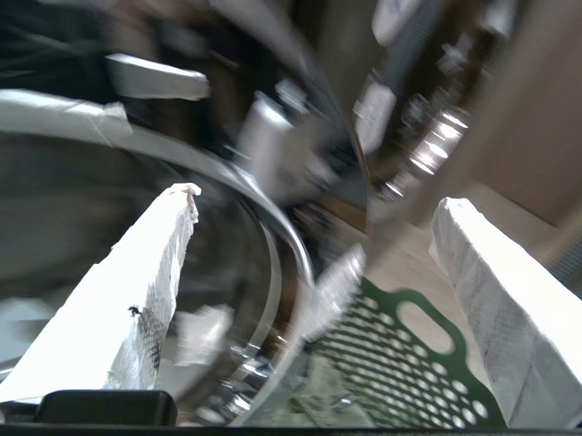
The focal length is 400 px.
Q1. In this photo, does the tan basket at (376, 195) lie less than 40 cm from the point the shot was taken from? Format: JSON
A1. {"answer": null}

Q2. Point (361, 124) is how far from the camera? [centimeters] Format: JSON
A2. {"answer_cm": 52.6}

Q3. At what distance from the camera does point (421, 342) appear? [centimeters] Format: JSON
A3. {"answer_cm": 67.0}

